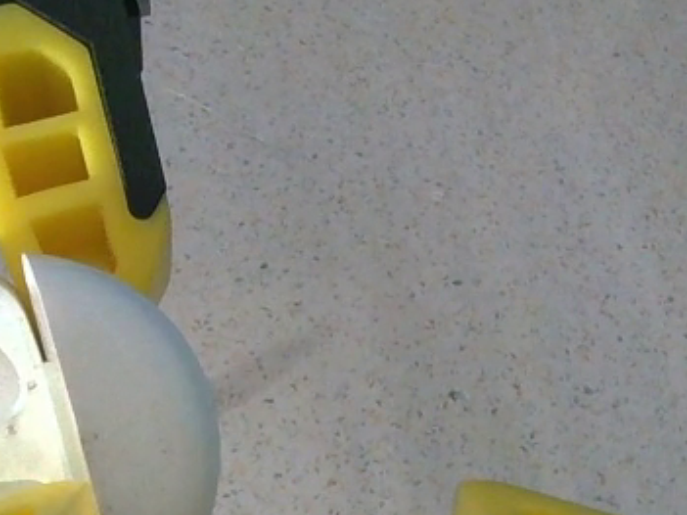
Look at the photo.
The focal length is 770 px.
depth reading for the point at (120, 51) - 10.5 cm
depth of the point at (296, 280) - 40.2 cm
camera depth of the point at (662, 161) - 50.5 cm
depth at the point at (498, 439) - 38.5 cm
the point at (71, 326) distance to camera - 8.3 cm
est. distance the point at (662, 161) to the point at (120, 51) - 46.4 cm
